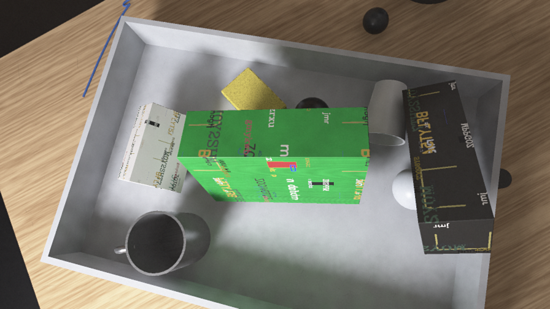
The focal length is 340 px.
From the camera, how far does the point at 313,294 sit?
512 mm

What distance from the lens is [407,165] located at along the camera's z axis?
53.4 cm

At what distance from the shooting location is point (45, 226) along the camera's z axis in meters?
0.58

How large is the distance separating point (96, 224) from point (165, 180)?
17.0 cm

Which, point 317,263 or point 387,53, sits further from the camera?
point 387,53

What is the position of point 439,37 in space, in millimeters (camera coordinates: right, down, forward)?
(278, -198, 572)

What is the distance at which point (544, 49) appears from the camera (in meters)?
0.55

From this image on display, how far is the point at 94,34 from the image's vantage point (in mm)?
645

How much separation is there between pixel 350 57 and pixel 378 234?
27.2cm

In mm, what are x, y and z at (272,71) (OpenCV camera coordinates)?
(-4, -145, 589)

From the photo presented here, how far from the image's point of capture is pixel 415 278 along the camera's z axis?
1.645ft

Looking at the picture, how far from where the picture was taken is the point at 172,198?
0.56 metres

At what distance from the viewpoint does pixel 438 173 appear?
37.9 cm

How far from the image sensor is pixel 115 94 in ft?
1.87

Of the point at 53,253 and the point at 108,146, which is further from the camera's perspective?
the point at 108,146

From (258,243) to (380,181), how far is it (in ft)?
0.70

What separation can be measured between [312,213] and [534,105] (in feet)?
1.28

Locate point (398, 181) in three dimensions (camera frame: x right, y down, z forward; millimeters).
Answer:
(177, 39, 486)

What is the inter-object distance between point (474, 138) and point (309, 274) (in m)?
0.33

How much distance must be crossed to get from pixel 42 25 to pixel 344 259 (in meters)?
1.61
